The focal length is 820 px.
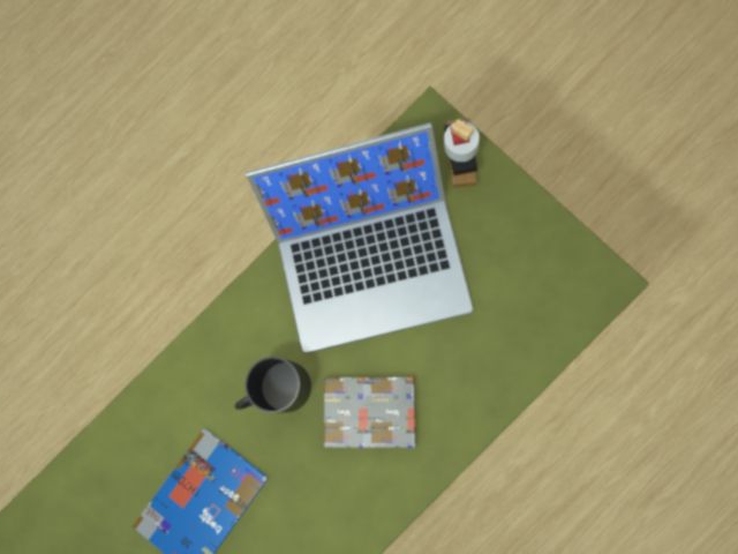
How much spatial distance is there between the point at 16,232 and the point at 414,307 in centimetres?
149.6

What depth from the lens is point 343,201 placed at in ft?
4.546

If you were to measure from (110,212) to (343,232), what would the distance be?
117.0cm

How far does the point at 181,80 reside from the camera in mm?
2406

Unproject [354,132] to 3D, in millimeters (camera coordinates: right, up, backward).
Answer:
(-42, 413, -2327)

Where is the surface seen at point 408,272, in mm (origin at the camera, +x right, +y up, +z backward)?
(69, 7, -1415)

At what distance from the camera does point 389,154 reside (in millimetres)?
1313

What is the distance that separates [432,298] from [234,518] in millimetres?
504

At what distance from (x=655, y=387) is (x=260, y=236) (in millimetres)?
1137

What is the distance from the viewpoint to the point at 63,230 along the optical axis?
236.6cm

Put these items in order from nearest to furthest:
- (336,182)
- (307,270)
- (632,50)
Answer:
(336,182) < (307,270) < (632,50)

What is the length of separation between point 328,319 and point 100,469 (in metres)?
0.482

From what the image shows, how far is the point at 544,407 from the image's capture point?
2.154m

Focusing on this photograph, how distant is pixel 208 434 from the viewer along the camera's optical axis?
4.602ft

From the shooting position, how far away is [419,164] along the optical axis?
4.411ft

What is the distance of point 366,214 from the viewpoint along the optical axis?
1.423 meters

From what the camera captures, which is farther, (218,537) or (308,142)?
(308,142)

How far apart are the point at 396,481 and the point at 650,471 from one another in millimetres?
1004

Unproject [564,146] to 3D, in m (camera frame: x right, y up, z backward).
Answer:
(0.537, 0.360, -2.261)

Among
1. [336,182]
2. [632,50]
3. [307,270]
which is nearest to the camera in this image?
[336,182]

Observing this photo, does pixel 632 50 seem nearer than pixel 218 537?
No

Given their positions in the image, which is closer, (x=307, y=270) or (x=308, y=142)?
(x=307, y=270)

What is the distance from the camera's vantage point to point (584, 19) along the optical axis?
2314 mm
